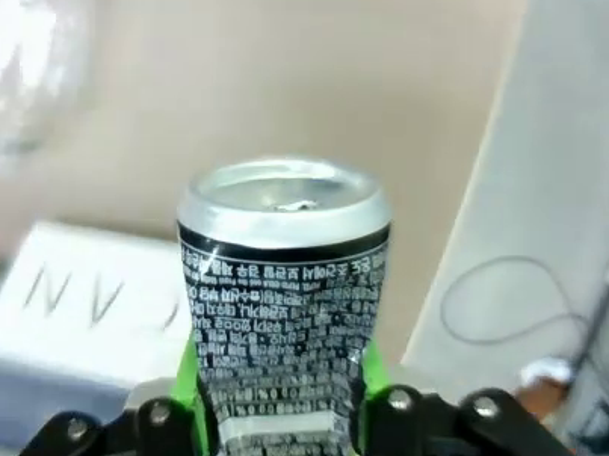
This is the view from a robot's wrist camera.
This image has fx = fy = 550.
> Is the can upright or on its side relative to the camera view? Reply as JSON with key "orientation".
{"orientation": "upright"}
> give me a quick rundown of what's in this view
A gripper with black and green fingers is holding a drink can with a silver top and a dark label covered in pale printed text. Behind it on the left is a white object with dark handwritten-looking marks, and a blurry clear, shiny thing is in the upper left corner. The background is a beige surface, with a paler area and a thin looping cord on the right.
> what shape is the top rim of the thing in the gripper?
round, like a ring
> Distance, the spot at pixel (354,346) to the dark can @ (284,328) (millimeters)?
17
